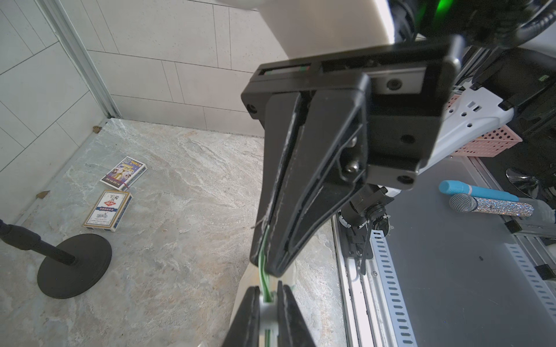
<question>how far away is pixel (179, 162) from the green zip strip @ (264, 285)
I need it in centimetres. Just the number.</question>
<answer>53</answer>
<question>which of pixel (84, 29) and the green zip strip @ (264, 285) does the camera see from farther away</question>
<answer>pixel (84, 29)</answer>
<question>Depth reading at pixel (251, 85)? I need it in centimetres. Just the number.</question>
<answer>12</answer>
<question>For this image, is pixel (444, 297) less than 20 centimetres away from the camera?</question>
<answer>no</answer>
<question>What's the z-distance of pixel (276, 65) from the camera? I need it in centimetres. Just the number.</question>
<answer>12</answer>
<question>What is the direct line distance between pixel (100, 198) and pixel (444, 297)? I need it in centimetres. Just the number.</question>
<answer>80</answer>
